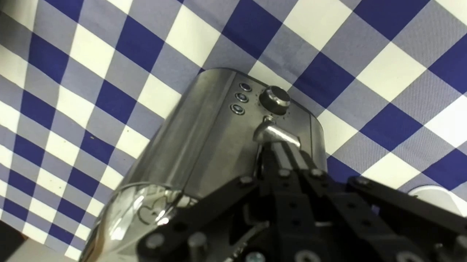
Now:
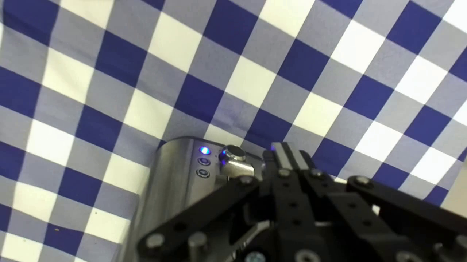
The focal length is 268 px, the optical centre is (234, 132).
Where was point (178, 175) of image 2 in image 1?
[209, 106]
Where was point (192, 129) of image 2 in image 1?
[237, 62]
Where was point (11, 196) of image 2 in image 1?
[55, 98]
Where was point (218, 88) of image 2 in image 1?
[276, 19]
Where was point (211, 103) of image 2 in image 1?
[264, 36]
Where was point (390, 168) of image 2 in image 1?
[463, 157]
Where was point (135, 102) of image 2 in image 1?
[180, 20]
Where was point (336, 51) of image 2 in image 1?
out of view
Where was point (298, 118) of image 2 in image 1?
[364, 73]
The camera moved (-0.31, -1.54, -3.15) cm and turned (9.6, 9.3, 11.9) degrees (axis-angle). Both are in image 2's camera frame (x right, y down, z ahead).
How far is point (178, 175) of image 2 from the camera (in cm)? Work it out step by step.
Same point in image 1: (209, 106)
Lens distortion: small
Corrected for the turn = (209, 106) rotated by (-9.6, -9.3, -11.9) degrees = (164, 161)
Disparity in x = 164 - 178 = -14 px
Pixels from centre = 164 - 234 = -70 px
Depth = (focal length · move right - pixels from centre · move ahead) / disparity = (268 · (-0.31) - (-70) · (-3.15)) / (-14) = (-83.08 - 220.5) / (-14) = -303.58 / (-14) = 21.7 cm
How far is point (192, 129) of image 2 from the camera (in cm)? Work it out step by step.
Same point in image 1: (237, 62)
Lens distortion: small
Corrected for the turn = (237, 62) rotated by (-9.6, -9.3, -11.9) degrees = (184, 113)
Disparity in y = 113 - 129 = -16 px
Pixels from centre = 113 - 132 = -19 px
Depth = (focal length · move down - pixels from centre · move ahead) / disparity = (268 · (-1.54) - (-19) · (-3.15)) / (-16) = (-412.72 - 59.85) / (-16) = -472.57 / (-16) = 29.5 cm
